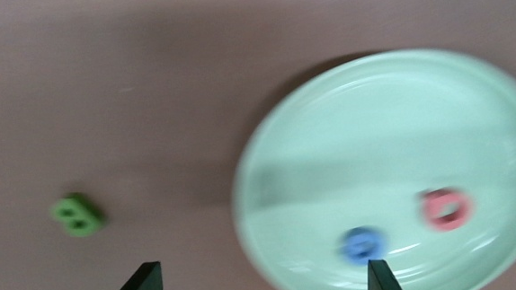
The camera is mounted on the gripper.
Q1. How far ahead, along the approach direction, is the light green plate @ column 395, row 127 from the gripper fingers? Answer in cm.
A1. That'd be 6.8 centimeters.

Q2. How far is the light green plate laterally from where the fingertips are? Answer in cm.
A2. 8.1 centimeters right or so.

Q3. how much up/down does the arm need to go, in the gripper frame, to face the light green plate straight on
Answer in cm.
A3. Moving 6.0 centimeters up aligns it.

